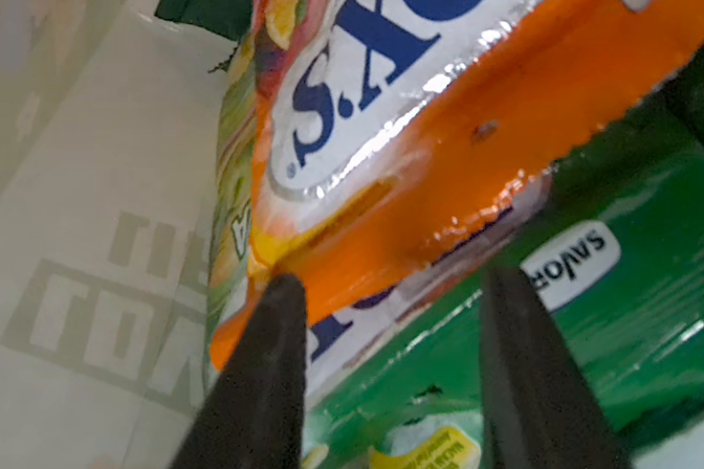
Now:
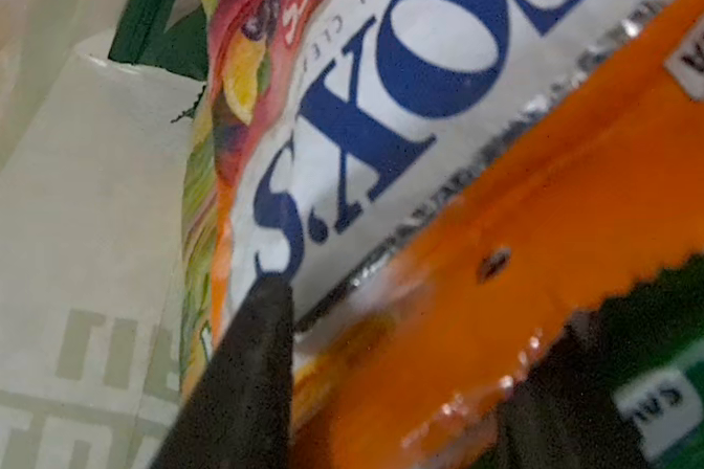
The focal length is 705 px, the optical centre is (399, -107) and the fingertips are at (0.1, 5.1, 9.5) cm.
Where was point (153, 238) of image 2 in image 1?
[189, 164]
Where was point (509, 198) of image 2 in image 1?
[495, 85]
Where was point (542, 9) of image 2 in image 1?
out of view
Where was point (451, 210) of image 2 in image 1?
[449, 91]
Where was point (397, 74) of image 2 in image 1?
out of view
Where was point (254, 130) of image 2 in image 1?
[291, 51]
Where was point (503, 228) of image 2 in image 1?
[490, 108]
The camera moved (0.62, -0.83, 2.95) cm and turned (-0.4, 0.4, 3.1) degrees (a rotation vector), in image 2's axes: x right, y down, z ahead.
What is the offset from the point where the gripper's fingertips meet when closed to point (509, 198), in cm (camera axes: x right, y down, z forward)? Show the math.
Same point in image 1: (495, 85)
Lens distortion: small
Corrected for the turn = (495, 85) rotated by (0.4, -0.4, -3.1) degrees = (500, 74)
Disparity in y = 74 - 198 = -124 px
Pixels from centre = 74 - (-107) = 181 px
Depth = (focal length * move down - pixels from centre * move ahead) / disparity = (705 * (-0.83) - 181 * 2.95) / (-124) = (-585.15 - 533.95) / (-124) = -1119.1 / (-124) = 9.0 cm
Right of the camera: about 1.4 cm
Down from the camera: about 3.6 cm
Offset = (right, down, depth) - fingertips = (1.4, 3.6, 9.0) - (0.1, 5.1, 9.5) = (1.3, -1.5, -0.5) cm
Between the fingers? maybe
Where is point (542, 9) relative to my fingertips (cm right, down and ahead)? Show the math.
Same point in image 1: out of view, so can't triangulate
Depth: about 8.1 cm
Right of the camera = (x - centre x) * depth / focal length = (542 - 399) * 8.1 / 705 = 1.6 cm
Down from the camera = (y - centre y) * depth / focal length = (9 - (-107)) * 8.1 / 705 = 1.3 cm
Offset = (right, down, depth) - fingertips = (1.6, 1.3, 8.1) - (0.1, 5.1, 9.5) = (1.5, -3.8, -1.4) cm
Between the fingers? no
